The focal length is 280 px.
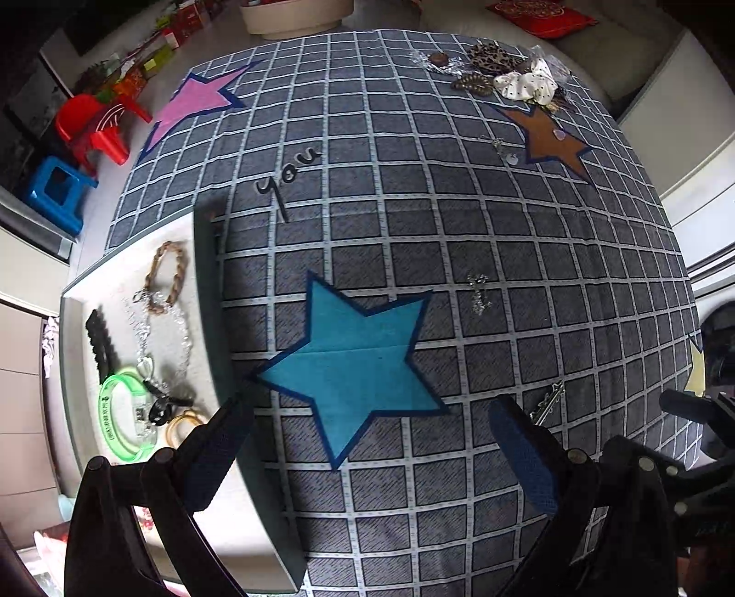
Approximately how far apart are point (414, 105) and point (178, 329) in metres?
0.313

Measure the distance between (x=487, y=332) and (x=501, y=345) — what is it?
15 mm

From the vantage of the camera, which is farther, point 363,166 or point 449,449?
point 363,166

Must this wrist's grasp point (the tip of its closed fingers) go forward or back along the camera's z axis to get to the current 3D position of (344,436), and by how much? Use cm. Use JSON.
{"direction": "forward", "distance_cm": 4.5}

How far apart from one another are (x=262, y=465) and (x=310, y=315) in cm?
11.4

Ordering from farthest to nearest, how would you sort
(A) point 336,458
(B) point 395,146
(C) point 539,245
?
(B) point 395,146 > (C) point 539,245 > (A) point 336,458

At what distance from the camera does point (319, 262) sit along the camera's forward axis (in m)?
0.202

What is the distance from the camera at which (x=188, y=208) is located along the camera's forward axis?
0.570 ft

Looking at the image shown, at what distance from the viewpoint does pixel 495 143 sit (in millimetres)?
230

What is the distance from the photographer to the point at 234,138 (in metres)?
0.234

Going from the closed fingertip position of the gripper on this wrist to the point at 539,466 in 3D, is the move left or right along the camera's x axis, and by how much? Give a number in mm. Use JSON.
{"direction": "right", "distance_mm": 49}

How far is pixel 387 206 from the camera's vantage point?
212 mm

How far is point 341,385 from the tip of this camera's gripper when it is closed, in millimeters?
58

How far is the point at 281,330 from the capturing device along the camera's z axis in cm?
19.1

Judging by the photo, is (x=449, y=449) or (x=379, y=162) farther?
(x=379, y=162)

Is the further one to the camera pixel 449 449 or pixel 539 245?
pixel 539 245

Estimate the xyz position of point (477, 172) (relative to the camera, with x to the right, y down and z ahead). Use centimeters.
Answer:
(9.8, -12.9, 22.3)

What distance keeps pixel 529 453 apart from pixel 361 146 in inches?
10.16

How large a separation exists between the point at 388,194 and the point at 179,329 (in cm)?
19.8

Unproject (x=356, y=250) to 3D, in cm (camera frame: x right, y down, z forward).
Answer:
(-1.0, -4.6, 20.4)

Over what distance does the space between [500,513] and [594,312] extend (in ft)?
0.612

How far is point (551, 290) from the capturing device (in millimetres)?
199

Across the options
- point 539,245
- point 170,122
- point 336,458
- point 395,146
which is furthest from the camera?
point 170,122

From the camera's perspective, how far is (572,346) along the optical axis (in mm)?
189

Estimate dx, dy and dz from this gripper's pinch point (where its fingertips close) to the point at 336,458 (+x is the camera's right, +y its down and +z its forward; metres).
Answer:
(-0.023, 0.062, 0.042)

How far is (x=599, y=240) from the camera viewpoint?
0.211 meters

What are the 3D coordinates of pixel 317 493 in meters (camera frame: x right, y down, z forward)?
(-0.037, 0.124, 0.166)
